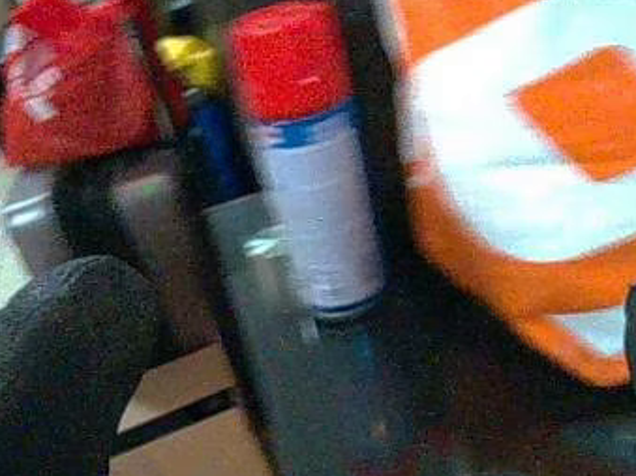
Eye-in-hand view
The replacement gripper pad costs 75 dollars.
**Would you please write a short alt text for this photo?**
A blurry view of a red-capped spray can beside an orange and white bag-like item, with a red item in the background.

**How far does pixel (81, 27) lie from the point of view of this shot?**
880 millimetres

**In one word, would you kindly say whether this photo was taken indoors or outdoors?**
Indoors

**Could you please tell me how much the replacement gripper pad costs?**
75 dollars

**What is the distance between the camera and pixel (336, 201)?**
418 millimetres

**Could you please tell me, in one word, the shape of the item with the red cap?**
Cylindrical

